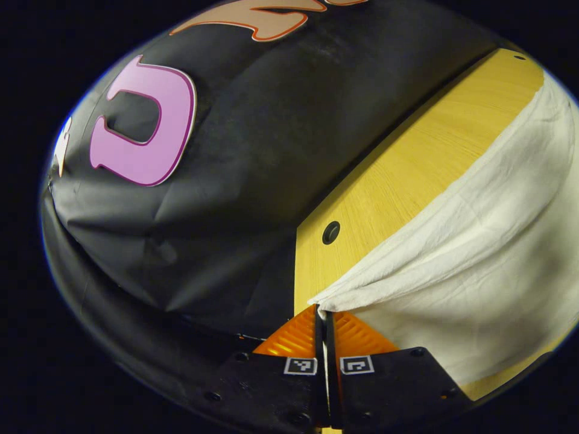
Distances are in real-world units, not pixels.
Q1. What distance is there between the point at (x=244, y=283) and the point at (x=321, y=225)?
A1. 0.347m

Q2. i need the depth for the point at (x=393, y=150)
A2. 0.317m

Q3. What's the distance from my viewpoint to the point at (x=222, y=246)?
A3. 0.511m

